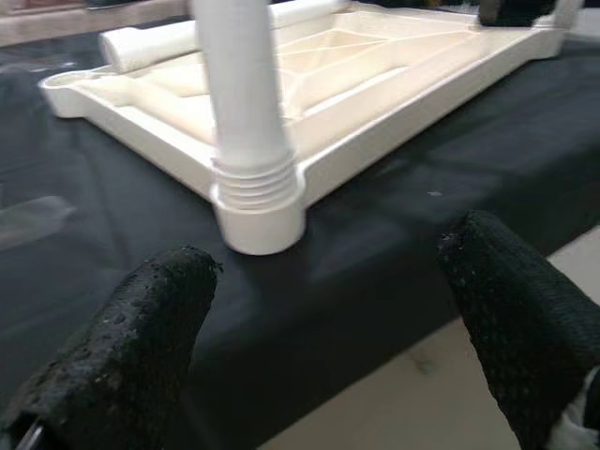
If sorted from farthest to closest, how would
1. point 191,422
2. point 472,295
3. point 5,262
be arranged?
point 5,262, point 191,422, point 472,295

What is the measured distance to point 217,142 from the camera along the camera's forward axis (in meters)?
0.198

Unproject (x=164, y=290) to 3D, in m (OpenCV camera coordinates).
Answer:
(-0.027, 0.012, 0.074)

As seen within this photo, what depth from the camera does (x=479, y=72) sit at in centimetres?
36.2

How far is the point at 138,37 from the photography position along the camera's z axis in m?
0.411

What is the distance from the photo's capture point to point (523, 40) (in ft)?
1.328

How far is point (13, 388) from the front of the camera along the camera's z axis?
0.184 m

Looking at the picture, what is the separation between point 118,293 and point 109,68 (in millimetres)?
439

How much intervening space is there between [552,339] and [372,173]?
242 millimetres

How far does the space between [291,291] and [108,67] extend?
36.4cm

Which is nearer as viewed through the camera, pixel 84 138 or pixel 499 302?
pixel 499 302

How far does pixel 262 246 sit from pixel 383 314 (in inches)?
3.52

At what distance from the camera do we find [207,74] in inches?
6.98

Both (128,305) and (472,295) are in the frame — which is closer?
(128,305)

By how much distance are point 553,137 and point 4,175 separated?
486 millimetres

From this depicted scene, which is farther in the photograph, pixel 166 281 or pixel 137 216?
pixel 137 216

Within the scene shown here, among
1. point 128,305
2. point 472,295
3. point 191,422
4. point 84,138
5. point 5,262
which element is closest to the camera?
point 128,305

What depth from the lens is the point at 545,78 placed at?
41.9 cm

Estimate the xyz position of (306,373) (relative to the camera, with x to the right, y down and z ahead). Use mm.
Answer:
(1, 89, 231)

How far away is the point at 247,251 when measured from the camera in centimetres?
23.2

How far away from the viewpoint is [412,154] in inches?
12.31

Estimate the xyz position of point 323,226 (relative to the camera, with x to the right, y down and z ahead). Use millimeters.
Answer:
(13, 0, 256)

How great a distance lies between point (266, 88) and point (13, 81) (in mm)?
583
